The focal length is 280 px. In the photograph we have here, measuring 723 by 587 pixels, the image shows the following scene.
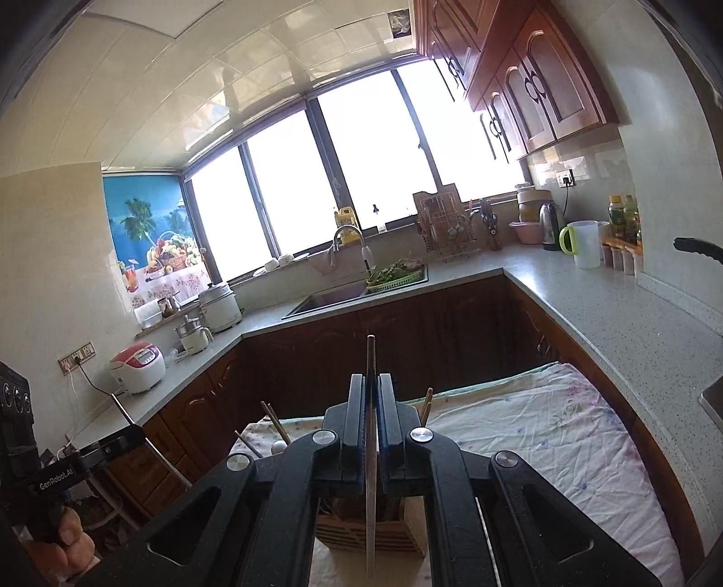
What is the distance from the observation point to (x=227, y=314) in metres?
1.742

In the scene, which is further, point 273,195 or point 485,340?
point 273,195

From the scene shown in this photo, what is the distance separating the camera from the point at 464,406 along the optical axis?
1.628ft

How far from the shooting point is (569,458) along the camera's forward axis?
285 mm

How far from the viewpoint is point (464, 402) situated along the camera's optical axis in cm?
50.5

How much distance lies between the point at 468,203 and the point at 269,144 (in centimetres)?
156.0

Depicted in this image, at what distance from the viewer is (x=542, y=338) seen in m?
0.751

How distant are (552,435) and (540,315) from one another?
504 mm

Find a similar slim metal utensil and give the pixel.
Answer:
(372, 357)

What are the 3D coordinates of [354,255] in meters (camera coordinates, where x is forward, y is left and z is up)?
(1.758, 0.079, 0.349)

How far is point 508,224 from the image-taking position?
4.668 feet

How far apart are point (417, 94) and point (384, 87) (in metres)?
0.244

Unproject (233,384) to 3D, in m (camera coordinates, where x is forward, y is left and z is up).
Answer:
(1.332, 0.717, -0.401)

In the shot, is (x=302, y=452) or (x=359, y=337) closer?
(x=302, y=452)

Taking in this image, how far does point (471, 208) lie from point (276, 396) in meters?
1.596

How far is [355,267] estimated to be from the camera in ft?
5.841

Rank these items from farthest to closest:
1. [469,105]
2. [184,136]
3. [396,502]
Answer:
1. [184,136]
2. [469,105]
3. [396,502]

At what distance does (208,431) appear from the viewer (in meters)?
1.071
